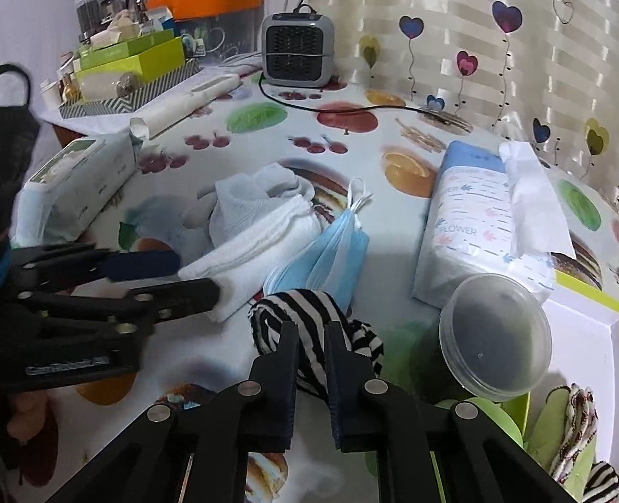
<question>How far off is the spot at pixel (184,40) from whoever took this picture in centimetres?</question>
<answer>Approximately 52.6 cm.</answer>
<question>Do you think the spot at pixel (256,27) or the spot at pixel (85,293) is closer to the camera?</question>
<answer>The nearer one is the spot at pixel (85,293).</answer>
<question>Using depth, how far is the spot at pixel (386,32) from the spot at pixel (256,27) in centimetres?</question>
<answer>roughly 37.6 cm</answer>
<question>What's farther from the viewpoint: the spot at pixel (386,32) or the spot at pixel (294,485)?</question>
<answer>The spot at pixel (386,32) is farther.</answer>
